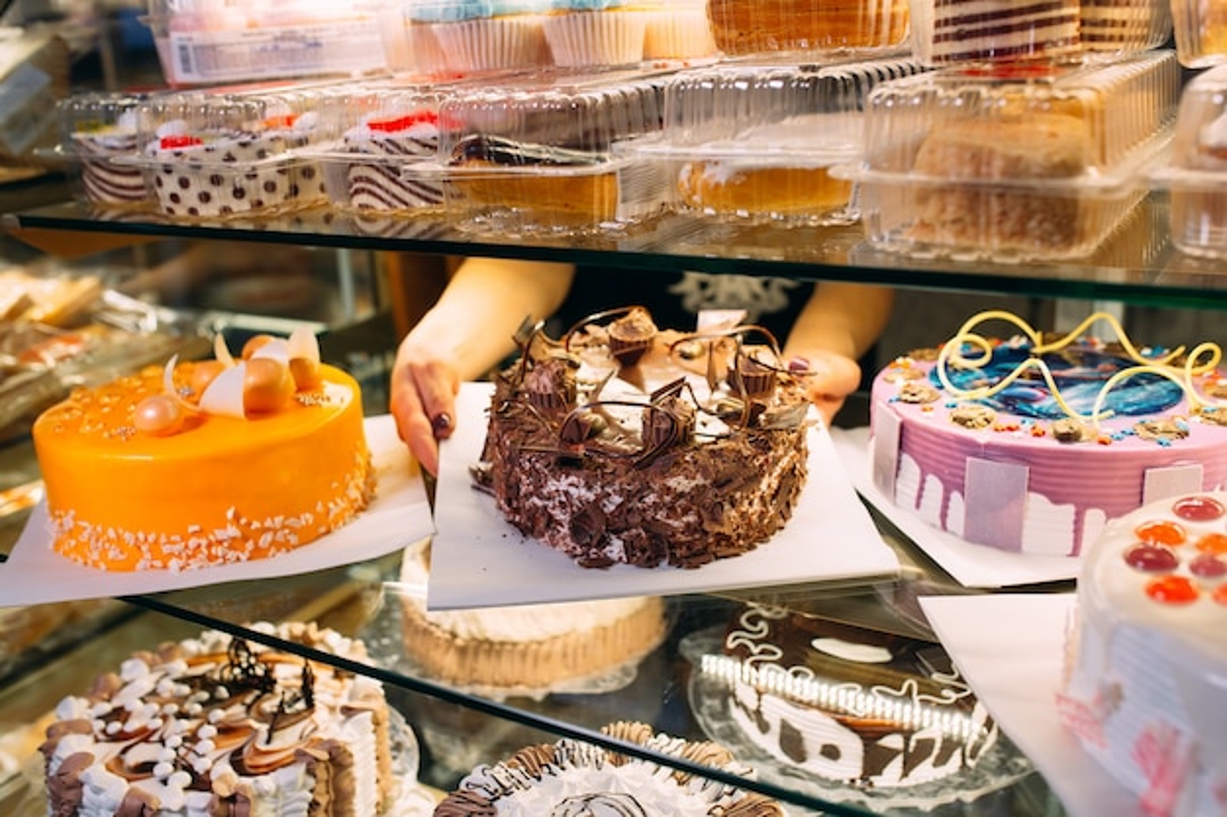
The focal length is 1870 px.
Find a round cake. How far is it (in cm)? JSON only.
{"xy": [647, 441], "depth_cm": 121.0}
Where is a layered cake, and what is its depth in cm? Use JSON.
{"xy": [206, 461], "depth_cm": 131.6}
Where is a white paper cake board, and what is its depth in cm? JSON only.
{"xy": [553, 576], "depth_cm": 124.1}
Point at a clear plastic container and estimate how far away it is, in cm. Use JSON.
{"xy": [1012, 157], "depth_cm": 99.3}
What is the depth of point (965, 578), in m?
1.207
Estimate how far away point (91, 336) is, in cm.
178.5
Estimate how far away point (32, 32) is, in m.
1.478
